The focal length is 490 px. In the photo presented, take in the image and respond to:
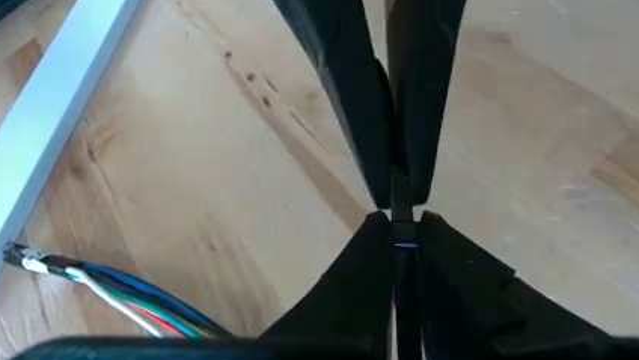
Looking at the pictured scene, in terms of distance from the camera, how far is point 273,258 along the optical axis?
0.190 metres

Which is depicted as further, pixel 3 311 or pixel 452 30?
pixel 3 311

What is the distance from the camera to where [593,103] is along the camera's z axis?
167 millimetres

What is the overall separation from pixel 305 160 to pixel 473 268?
0.450 feet

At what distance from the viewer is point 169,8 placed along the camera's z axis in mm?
310

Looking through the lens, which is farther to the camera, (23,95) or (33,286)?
(23,95)

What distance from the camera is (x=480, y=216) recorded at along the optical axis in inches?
6.50

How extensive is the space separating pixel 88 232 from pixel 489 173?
18.3 cm

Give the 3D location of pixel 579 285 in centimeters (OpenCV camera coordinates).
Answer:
(7.8, 3.2, 14.2)

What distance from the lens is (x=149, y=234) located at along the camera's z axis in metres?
0.221

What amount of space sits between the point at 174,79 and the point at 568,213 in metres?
0.209

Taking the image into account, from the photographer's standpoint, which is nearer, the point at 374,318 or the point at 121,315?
the point at 374,318

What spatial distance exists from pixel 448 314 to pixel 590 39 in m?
0.156

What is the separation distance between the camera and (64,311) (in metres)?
0.220

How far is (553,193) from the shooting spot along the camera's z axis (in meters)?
0.158

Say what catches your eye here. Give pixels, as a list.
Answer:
- cables (118, 288)

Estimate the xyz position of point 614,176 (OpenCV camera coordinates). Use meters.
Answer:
(0.096, -0.001, 0.153)

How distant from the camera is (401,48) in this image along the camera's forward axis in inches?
4.04
